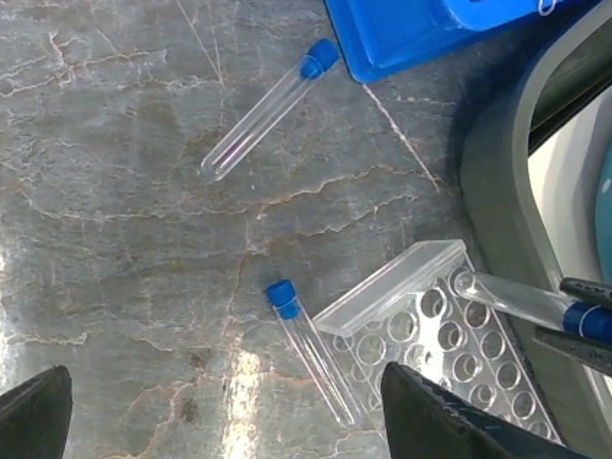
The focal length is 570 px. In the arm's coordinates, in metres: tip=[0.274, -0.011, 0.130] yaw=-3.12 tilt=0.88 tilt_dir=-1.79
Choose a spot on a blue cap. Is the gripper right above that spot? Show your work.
Blue cap: pixel (284, 299)
Spot straight below the gripper: (159, 341)
Error right in the picture ≈ 0.058 m
Error up in the picture ≈ 0.020 m
Picture right, in the arm's axes = (cos(yaw), sin(yaw)) = (cos(-3.12), sin(-3.12)) = (-1.000, -0.022)
Picture up, in the arm's axes = (-sin(yaw), cos(yaw)) = (0.022, -1.000)
Move = error right × picture right + error up × picture up = 0.058 × (-1.000, -0.022) + 0.020 × (0.022, -1.000) = (-0.058, -0.021) m
Target = tip + move = (0.274, -0.011) + (-0.058, -0.021) = (0.216, -0.032) m
Distance to move = √((-0.058)² + (-0.021)²) = 0.062 m
Lined up (within 0.02 m)? 0.062 ≥ 0.02, so no
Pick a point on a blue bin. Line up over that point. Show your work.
Blue bin: pixel (402, 13)
Spot straight below the gripper: (159, 341)
Error right in the picture ≈ 0.093 m
Error up in the picture ≈ 0.137 m
Picture right, in the arm's axes = (cos(yaw), sin(yaw)) = (cos(-3.12), sin(-3.12)) = (-1.000, -0.022)
Picture up, in the arm's axes = (-sin(yaw), cos(yaw)) = (0.022, -1.000)
Move = error right × picture right + error up × picture up = 0.093 × (-1.000, -0.022) + 0.137 × (0.022, -1.000) = (-0.090, -0.139) m
Target = tip + move = (0.274, -0.011) + (-0.090, -0.139) = (0.184, -0.150) m
Distance to move = √((-0.090)² + (-0.139)²) = 0.166 m
Lined up already (within 0.02 m)? 0.166 ≥ 0.02, so no
